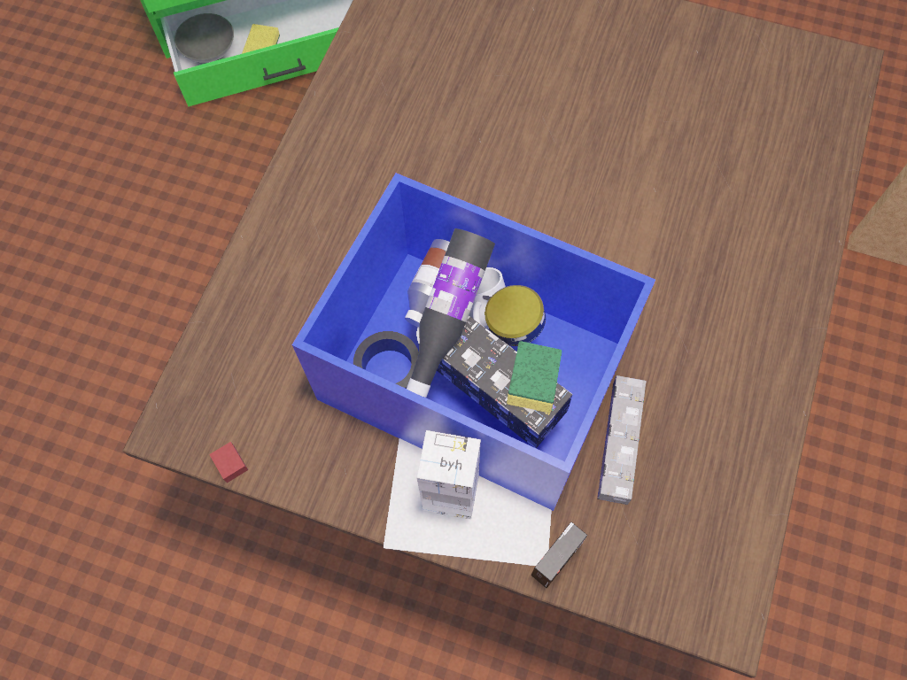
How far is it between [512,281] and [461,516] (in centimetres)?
37.1

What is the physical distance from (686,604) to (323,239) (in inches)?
31.79

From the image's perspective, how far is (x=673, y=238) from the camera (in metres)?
1.490

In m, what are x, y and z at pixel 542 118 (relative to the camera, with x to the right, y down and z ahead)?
(0.159, -0.397, 1.589)

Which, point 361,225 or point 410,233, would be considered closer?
point 410,233

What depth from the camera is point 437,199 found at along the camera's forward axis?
127.5cm

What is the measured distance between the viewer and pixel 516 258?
1.321m

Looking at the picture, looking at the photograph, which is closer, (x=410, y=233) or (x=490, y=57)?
(x=410, y=233)

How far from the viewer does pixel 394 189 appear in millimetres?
1278

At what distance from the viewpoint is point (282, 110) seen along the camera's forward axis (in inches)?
92.07

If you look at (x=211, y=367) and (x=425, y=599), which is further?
(x=425, y=599)

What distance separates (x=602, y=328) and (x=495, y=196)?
0.312 m

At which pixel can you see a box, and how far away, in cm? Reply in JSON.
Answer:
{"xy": [622, 440], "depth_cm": 131.5}

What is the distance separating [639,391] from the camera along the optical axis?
1.345 m

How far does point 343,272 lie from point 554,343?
0.379m

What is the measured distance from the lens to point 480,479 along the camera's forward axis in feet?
4.365

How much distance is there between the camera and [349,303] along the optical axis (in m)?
1.300

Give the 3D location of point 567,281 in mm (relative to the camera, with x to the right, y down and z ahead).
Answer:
(168, -87, 1309)
